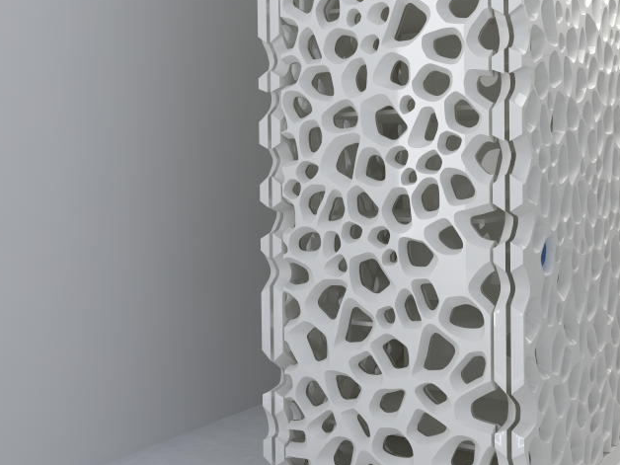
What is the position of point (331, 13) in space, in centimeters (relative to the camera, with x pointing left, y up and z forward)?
(-10, 102, 407)

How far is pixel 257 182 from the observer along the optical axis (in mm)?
5889

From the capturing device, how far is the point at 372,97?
382 cm

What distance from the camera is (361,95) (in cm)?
385

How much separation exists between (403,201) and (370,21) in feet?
4.20

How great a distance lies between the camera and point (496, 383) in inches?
146

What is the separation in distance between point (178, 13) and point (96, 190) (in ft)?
4.12

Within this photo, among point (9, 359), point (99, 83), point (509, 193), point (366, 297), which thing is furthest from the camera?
point (99, 83)

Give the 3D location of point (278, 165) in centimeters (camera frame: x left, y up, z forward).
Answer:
(15, 33, 430)

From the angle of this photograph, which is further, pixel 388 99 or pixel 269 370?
pixel 269 370

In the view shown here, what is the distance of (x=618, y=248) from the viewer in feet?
15.9

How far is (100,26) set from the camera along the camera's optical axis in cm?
461

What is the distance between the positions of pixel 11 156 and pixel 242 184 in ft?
6.23

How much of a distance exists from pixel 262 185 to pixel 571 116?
1.47 m

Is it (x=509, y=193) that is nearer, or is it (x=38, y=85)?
(x=509, y=193)

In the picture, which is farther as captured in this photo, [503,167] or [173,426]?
[173,426]

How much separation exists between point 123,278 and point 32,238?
2.30 ft

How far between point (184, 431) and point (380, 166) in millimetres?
1991

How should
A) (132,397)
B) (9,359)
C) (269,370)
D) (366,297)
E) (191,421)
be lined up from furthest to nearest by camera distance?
(269,370)
(191,421)
(132,397)
(9,359)
(366,297)

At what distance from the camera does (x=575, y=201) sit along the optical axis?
4.17 m

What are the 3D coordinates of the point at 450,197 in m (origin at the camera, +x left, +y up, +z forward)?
(-0.58, 0.15, 3.69)

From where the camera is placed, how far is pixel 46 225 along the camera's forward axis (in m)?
4.34

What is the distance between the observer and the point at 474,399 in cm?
372
